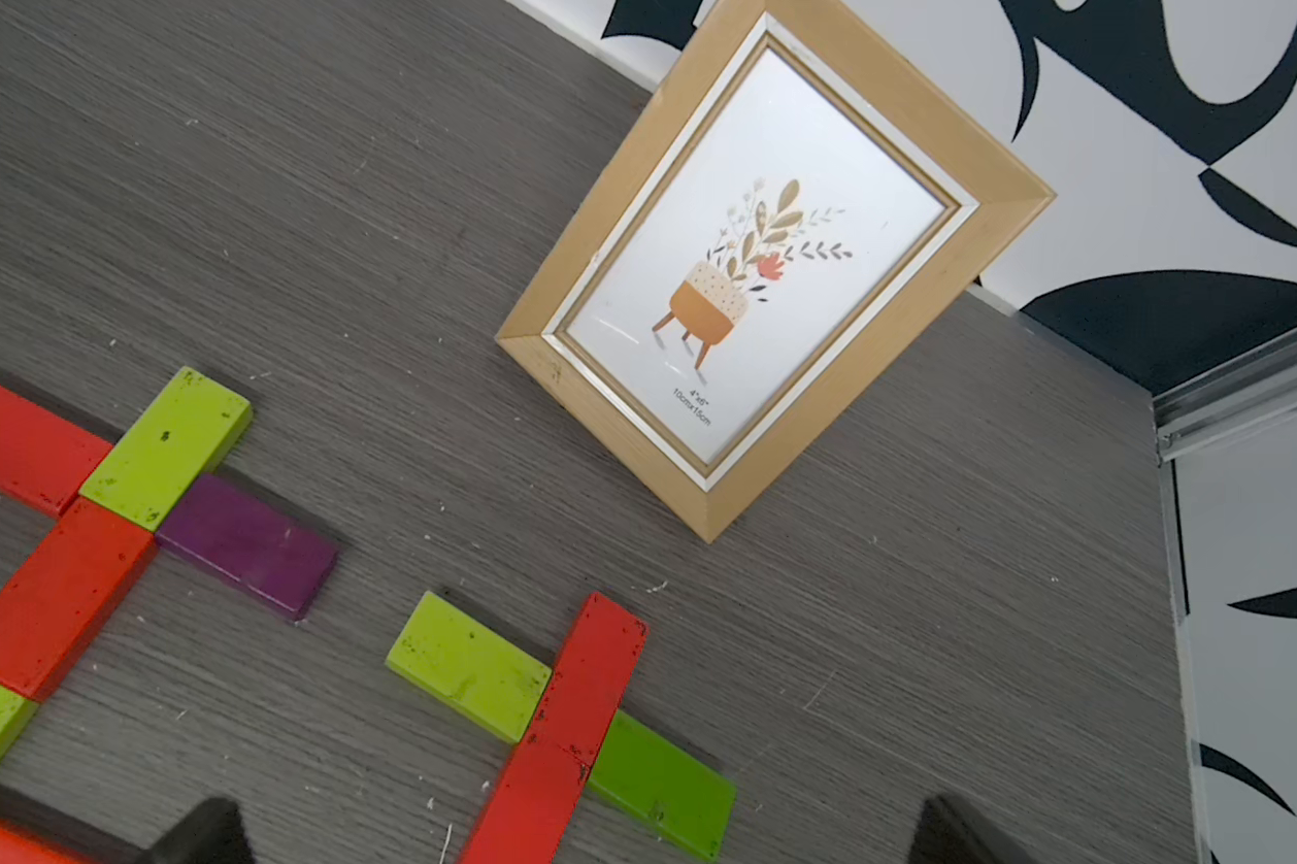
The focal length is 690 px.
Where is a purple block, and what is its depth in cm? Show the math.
Position in the image: (221, 529)
Edges: (177, 504), (320, 585)
Span in pixels = sqrt((320 - 177)^2 + (585 - 504)^2) = 164 px
Physical span ≈ 6.0 cm
Distance from the camera = focal length * physical span / span in pixels = 690 * 6.0 / 164 = 25.2 cm
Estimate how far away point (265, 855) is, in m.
0.237
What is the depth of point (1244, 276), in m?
0.461
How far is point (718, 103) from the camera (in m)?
0.279
